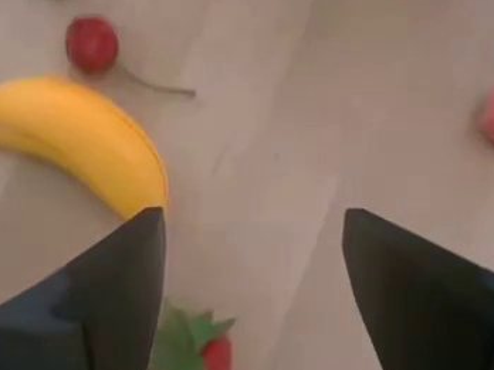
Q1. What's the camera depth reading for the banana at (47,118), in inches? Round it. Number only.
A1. 7

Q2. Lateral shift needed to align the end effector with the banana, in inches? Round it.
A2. left 3

